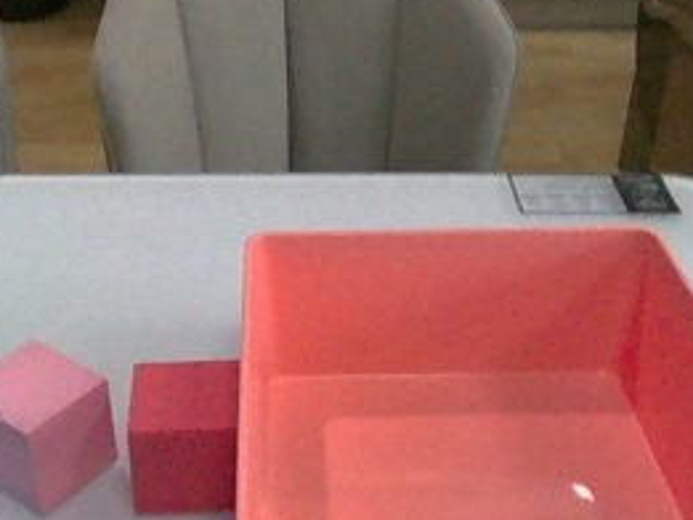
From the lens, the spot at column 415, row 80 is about 1.237 m away.
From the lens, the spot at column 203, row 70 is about 1.214 m away.
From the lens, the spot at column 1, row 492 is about 0.577 m away.
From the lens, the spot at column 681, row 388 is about 0.583 m away.
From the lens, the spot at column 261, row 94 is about 1.244 m away.
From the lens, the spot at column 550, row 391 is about 0.666 m away.
